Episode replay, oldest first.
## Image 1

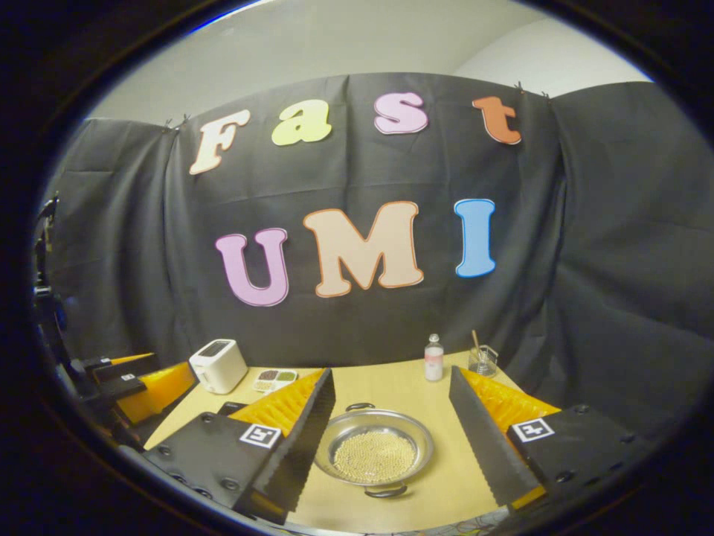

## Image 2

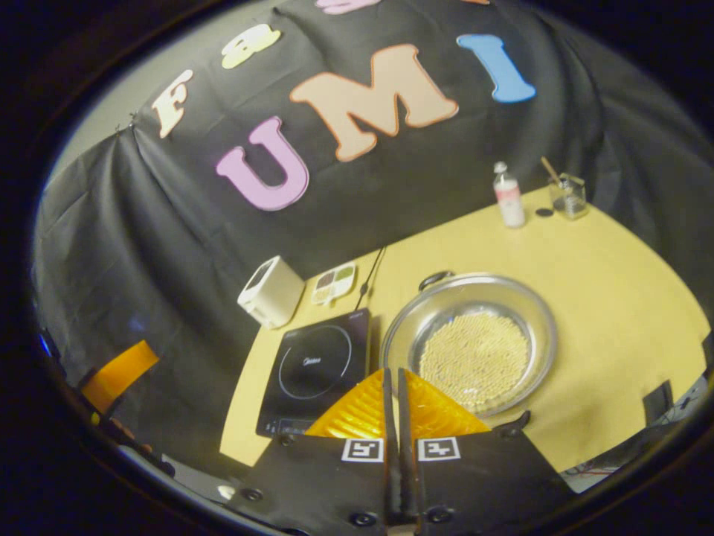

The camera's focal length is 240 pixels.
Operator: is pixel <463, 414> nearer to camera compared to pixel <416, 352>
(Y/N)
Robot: Y
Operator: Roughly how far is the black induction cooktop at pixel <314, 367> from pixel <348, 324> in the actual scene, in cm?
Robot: 12.8
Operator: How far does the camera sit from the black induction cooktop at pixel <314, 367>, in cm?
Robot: 44.3
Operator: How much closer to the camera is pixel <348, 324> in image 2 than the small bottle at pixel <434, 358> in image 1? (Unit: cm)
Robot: 18.4
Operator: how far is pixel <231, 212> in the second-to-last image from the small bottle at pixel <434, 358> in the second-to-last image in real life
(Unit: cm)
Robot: 91.7
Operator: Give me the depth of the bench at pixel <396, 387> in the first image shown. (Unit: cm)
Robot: 69.2
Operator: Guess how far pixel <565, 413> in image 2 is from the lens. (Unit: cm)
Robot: 16.4
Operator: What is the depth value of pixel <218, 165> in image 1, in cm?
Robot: 75.8
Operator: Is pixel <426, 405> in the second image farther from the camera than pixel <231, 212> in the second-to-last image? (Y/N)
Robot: N
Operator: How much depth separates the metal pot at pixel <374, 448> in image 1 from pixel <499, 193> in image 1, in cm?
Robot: 39.4
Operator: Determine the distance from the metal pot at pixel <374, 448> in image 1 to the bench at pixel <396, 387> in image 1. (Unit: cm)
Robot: 29.1
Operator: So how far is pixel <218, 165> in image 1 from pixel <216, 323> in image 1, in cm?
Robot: 70.8
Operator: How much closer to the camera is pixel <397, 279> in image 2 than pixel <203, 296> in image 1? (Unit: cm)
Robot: 18.7
